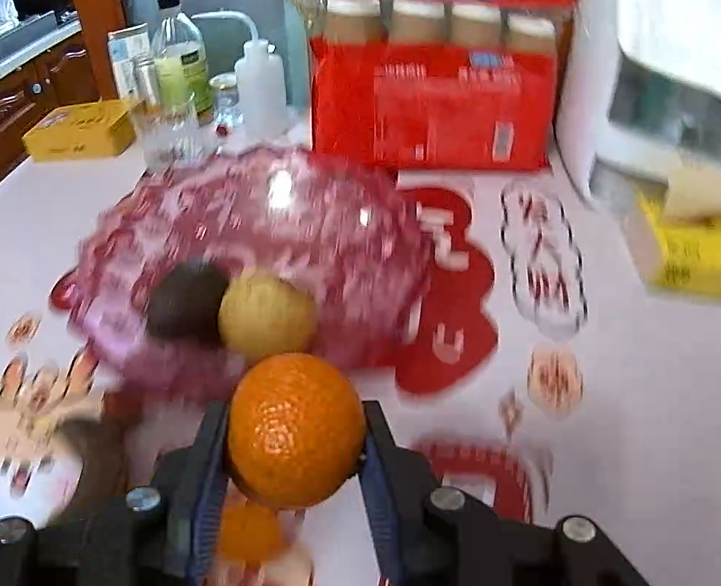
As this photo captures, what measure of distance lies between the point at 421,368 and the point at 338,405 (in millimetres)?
241

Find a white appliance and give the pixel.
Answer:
(672, 83)

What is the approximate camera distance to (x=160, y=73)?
20.46 inches

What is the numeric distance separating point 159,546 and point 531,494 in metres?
0.27

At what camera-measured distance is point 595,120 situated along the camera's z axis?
414 millimetres

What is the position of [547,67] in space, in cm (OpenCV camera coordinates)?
(21.6, -24.6, 42.4)

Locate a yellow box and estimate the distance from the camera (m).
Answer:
[78,129], 0.515 m

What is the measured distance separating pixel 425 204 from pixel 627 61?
272mm

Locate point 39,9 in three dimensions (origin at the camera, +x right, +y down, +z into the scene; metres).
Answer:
(-1.372, -1.301, 1.319)

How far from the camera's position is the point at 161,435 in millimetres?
284

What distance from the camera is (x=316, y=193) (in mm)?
409

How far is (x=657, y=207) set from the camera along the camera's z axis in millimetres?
407

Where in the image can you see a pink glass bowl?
(328, 224)

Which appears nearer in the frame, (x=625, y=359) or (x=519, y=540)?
(x=519, y=540)

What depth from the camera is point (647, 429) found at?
11.77 inches

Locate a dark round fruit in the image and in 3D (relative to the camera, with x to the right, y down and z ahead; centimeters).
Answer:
(185, 300), at (-12.4, 0.5, 30.2)

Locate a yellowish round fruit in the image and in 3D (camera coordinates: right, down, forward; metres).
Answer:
[269, 308], at (-0.058, 0.010, 0.281)

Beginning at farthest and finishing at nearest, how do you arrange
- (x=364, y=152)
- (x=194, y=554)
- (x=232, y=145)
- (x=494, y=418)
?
(x=232, y=145) > (x=364, y=152) > (x=494, y=418) > (x=194, y=554)

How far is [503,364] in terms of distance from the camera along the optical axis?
13.38 inches

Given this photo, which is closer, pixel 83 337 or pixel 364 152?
pixel 83 337

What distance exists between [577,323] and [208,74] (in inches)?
24.11

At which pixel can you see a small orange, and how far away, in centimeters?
(295, 429), 9.6 centimeters

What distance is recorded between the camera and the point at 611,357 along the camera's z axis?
1.134 feet
